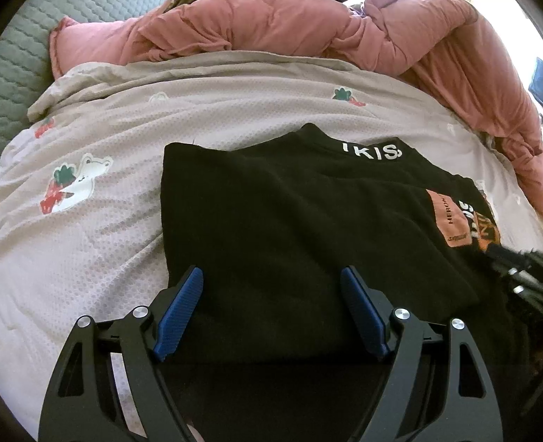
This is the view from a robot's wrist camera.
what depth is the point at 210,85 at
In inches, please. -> Approximately 11.4 in.
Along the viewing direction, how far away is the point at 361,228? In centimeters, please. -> Looks like 14.2 cm.
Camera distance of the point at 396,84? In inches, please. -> The camera is 14.1 in from the point at 396,84.
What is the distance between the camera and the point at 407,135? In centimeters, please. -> Roughly 26.0 cm from the viewpoint.
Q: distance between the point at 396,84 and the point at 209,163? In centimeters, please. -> That's roughly 47.5 cm.
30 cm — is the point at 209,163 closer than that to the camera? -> Yes.
